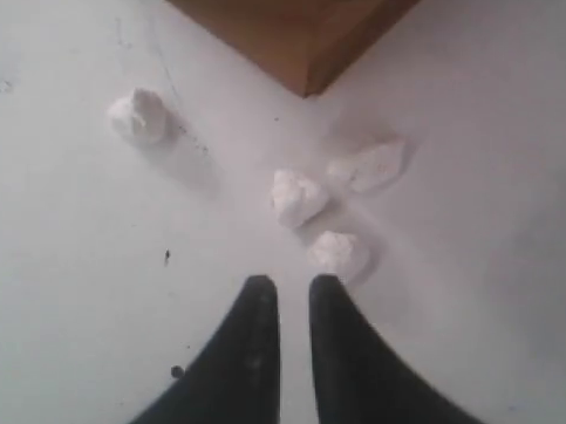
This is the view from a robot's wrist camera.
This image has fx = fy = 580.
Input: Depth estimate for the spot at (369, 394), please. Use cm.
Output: Approximately 7.6 cm
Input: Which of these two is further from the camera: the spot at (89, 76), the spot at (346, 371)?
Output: The spot at (89, 76)
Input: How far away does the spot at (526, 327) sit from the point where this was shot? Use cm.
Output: Approximately 21.9 cm
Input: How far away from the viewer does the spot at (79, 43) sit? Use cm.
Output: Approximately 22.9 cm
